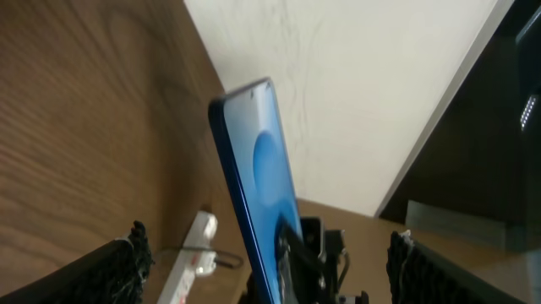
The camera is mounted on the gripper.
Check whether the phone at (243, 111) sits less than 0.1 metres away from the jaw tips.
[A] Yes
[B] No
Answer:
[A] Yes
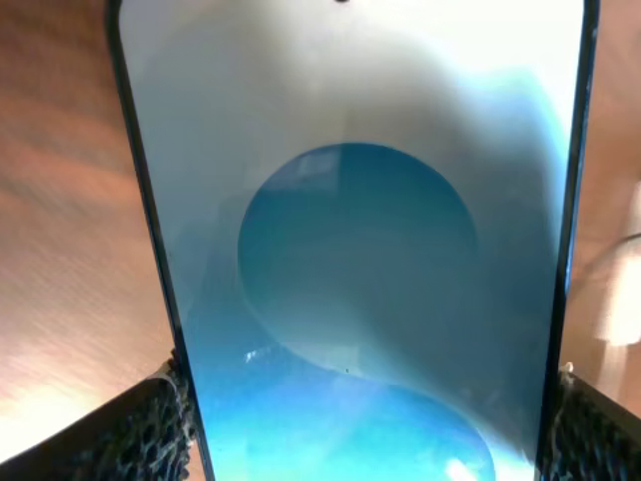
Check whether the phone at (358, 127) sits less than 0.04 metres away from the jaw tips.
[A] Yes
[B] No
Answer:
[B] No
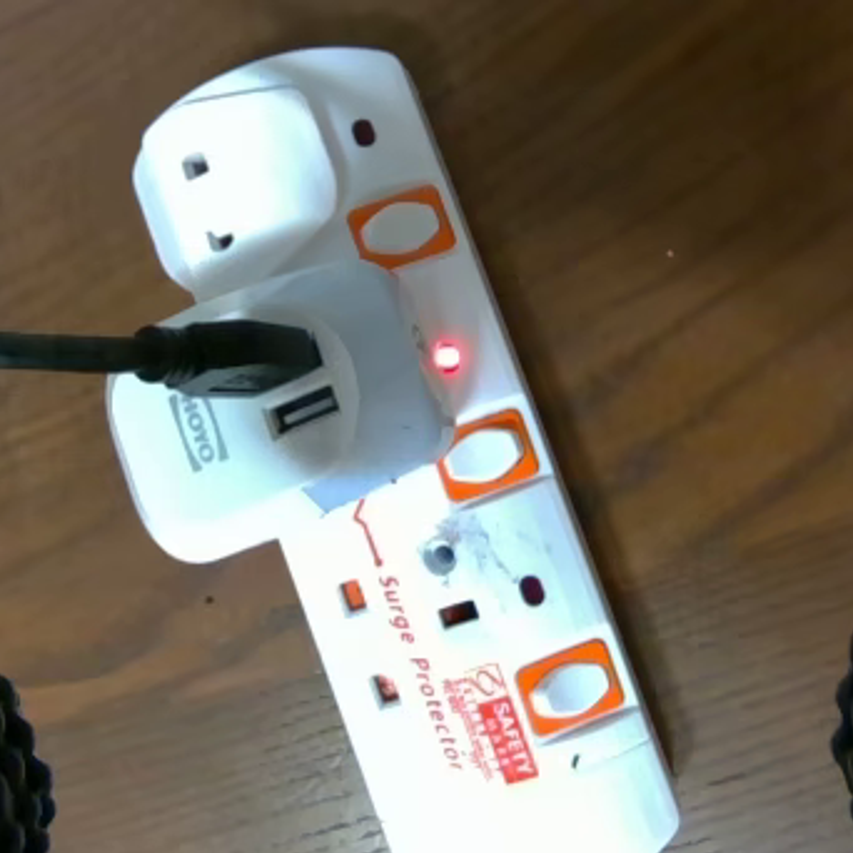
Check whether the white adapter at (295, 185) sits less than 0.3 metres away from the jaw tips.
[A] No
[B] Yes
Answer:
[B] Yes
